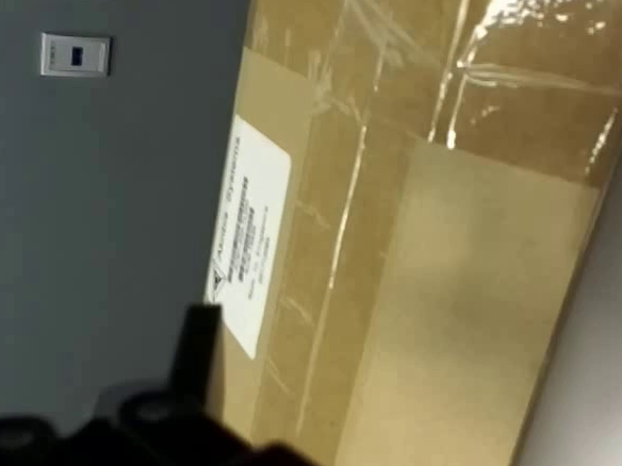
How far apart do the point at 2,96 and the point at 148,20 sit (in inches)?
11.06

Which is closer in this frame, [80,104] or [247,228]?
[247,228]

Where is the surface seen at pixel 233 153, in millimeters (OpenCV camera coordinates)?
(-27, -28, 272)

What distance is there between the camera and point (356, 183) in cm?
19.6

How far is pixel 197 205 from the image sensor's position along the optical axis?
1567mm

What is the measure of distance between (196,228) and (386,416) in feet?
4.66

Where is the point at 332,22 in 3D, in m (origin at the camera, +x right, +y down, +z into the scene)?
(0.006, -0.055, 0.207)

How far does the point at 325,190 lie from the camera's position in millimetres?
210

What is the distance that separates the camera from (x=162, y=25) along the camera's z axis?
1371 mm

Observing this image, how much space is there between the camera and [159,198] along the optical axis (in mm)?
1505

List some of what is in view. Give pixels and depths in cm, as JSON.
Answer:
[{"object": "pale printed label", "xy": [248, 237], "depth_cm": 25.8}]

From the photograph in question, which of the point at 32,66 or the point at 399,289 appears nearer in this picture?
the point at 399,289

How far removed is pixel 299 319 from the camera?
0.730 ft

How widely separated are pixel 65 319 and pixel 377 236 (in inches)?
54.80

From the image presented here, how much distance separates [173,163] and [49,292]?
33.5 centimetres

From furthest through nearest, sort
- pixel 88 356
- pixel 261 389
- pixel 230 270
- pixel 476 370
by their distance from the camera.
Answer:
1. pixel 88 356
2. pixel 230 270
3. pixel 261 389
4. pixel 476 370

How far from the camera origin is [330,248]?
0.681 feet

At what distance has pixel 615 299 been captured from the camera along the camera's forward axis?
19.8 cm
